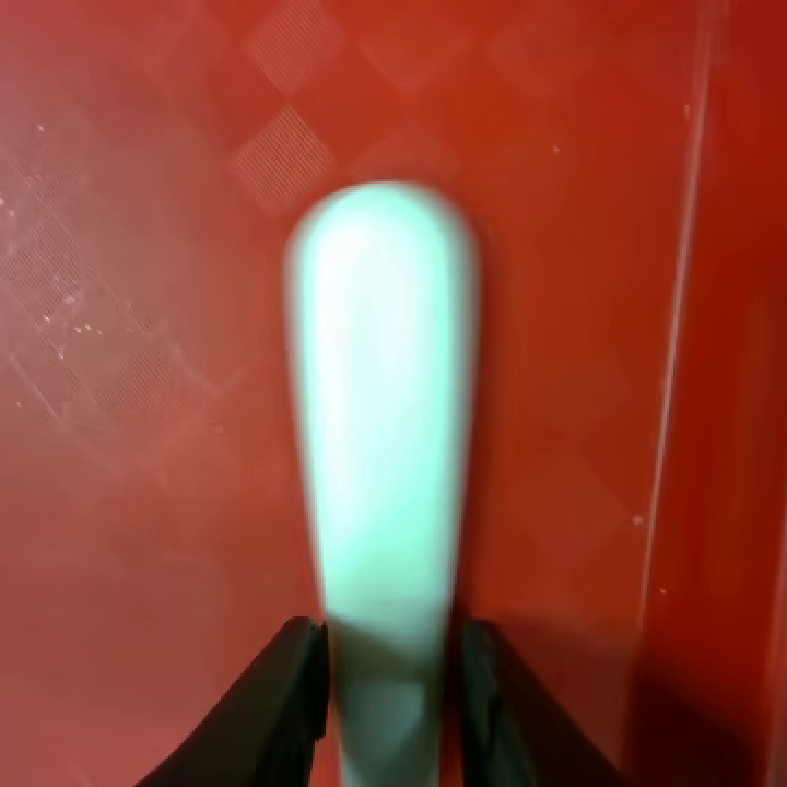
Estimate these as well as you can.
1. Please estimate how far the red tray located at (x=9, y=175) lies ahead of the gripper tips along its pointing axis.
4.0 cm.
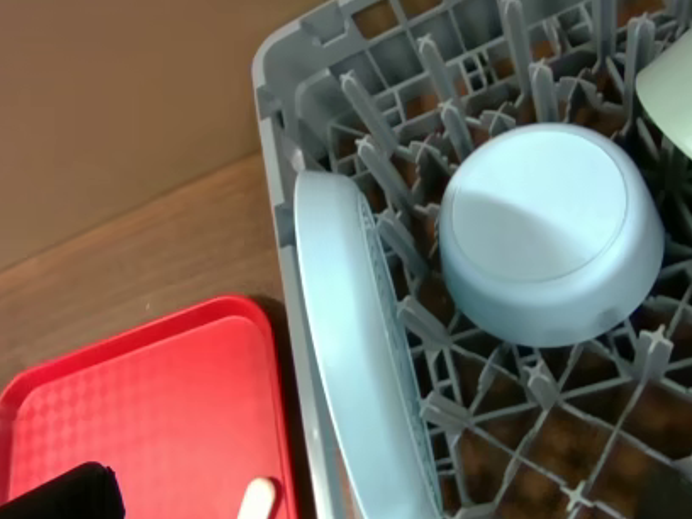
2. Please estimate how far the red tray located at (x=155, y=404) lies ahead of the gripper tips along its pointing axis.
28.7 cm.
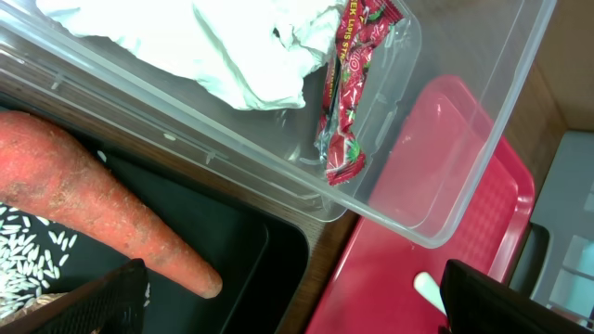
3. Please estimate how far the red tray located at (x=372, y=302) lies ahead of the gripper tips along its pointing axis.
13.5 cm.
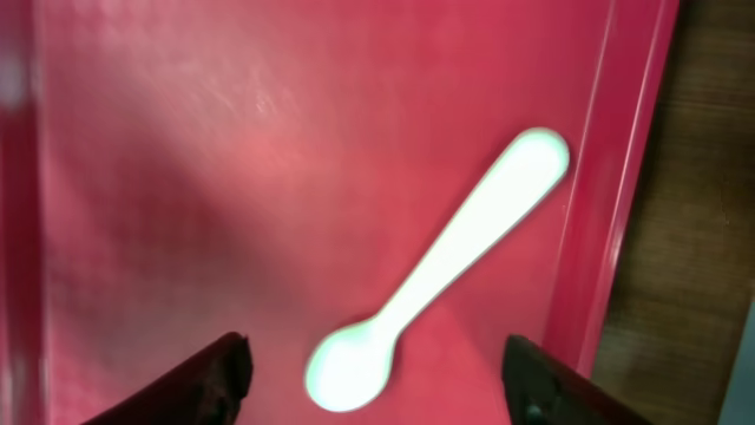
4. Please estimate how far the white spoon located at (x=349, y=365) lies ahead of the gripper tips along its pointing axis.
5.8 cm.
